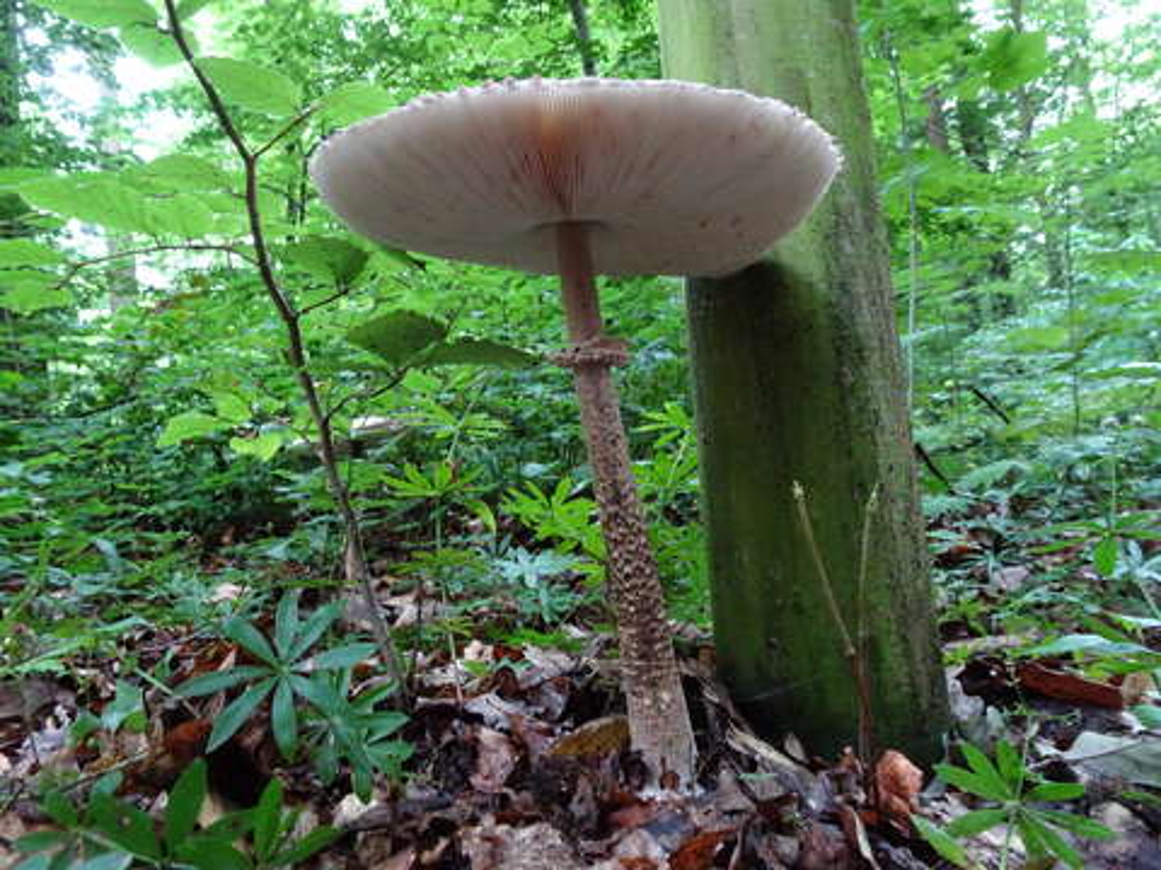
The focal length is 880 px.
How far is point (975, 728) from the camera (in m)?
0.416
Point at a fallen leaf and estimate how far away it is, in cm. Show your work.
Location: (1067, 685)
Edge pixels: (1017, 670), (1123, 702)
Size in pixels = √((1123 − 1017)² + (702 − 670)²) = 111 px
Physical size ≈ 5.7 cm
Distance = focal length × physical size ÷ size in pixels = 880 × 5.7 ÷ 111 = 45.2 cm
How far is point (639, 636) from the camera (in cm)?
38.5
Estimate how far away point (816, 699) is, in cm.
40.0
